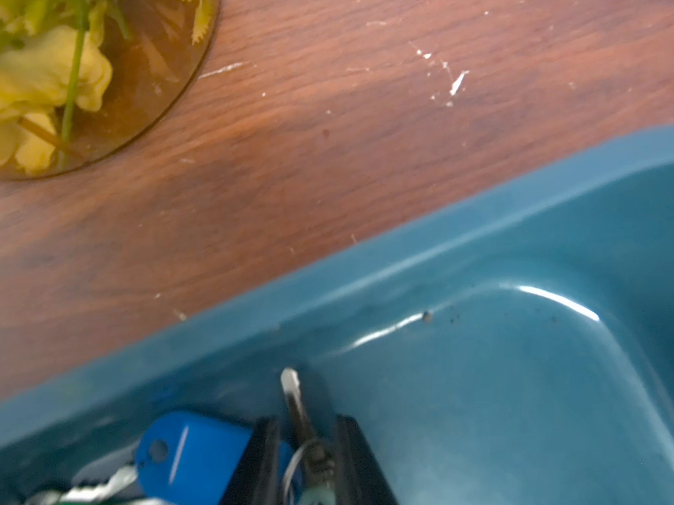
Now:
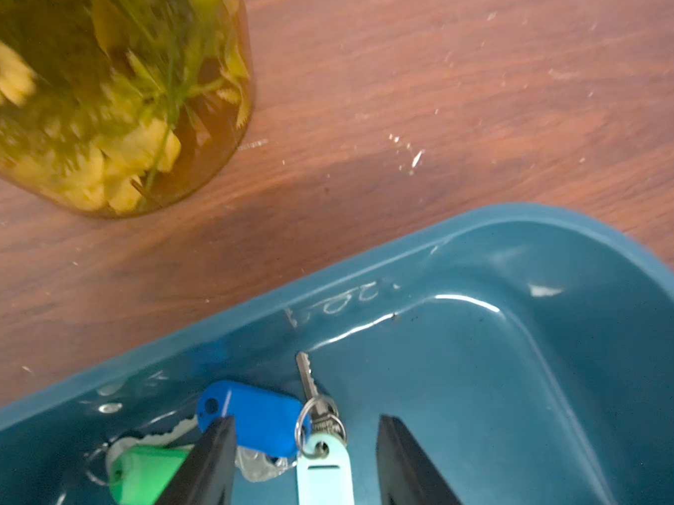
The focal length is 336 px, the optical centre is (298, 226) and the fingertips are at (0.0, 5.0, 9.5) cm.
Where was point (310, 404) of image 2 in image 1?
[303, 452]
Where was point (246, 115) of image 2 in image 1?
[208, 24]
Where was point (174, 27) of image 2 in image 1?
out of view
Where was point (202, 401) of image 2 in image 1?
[146, 443]
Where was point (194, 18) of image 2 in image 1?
out of view
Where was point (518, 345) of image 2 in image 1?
[611, 356]
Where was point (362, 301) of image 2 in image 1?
[379, 302]
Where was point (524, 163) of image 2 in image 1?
[618, 85]
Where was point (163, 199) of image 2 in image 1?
[93, 151]
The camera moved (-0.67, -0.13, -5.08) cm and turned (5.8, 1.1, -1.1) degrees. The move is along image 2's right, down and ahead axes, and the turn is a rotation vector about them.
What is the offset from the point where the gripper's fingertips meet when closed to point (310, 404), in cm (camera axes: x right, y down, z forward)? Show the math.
In image 1: (303, 452)
Lens distortion: small
Without the rotation = (303, 452) rotated by (-5.8, -1.1, 1.1) degrees = (292, 505)
Disparity in y = 505 - 404 = 101 px
Pixels from centre = 505 - 226 = 279 px
Depth = (focal length · move down - pixels from centre · move ahead) / disparity = (336 · (-0.13) - 279 · (-5.08)) / 101 = (-43.68 - (-1417.32)) / 101 = 1373.64 / 101 = 13.6 cm
Right of the camera ≈ 0.5 cm
Down from the camera ≈ 6.8 cm
Offset = (right, down, depth) - fingertips = (0.5, 6.8, 13.6) - (0.0, 5.0, 9.5) = (0.5, 1.8, 4.1) cm
Between the fingers? no
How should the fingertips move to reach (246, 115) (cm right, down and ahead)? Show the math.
In image 1: (208, 24)
Lens distortion: small
Without the rotation = (208, 24) rotated by (-5.8, -1.1, 1.1) degrees = (209, 65)
Disparity in y = 65 - 115 = -50 px
Pixels from centre = 65 - 226 = -161 px
Depth = (focal length · move down - pixels from centre · move ahead) / disparity = (336 · (-0.13) - (-161) · (-5.08)) / (-50) = (-43.68 - 817.88) / (-50) = -861.56 / (-50) = 17.2 cm
Right of the camera ≈ -2.7 cm
Down from the camera ≈ -5.3 cm
Offset = (right, down, depth) - fingertips = (-2.7, -5.3, 17.2) - (0.0, 5.0, 9.5) = (-2.7, -10.3, 7.7) cm
Between the fingers? no
